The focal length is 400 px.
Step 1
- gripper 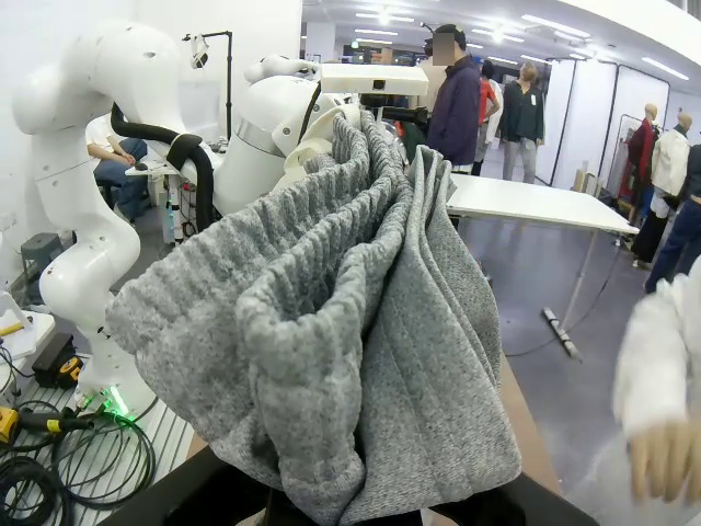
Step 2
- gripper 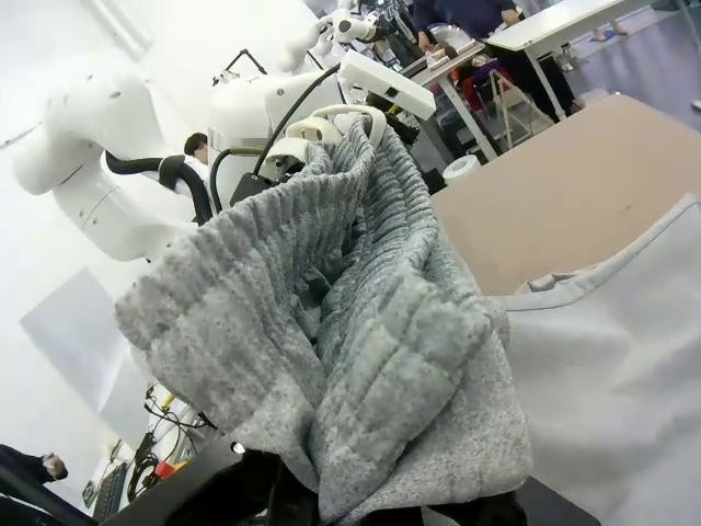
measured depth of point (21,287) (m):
2.0
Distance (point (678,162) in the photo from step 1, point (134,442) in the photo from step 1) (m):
3.8
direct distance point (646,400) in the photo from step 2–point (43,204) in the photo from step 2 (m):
3.6
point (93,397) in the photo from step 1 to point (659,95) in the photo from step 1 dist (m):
6.0
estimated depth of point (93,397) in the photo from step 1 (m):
0.7
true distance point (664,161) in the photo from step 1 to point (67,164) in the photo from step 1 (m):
3.8
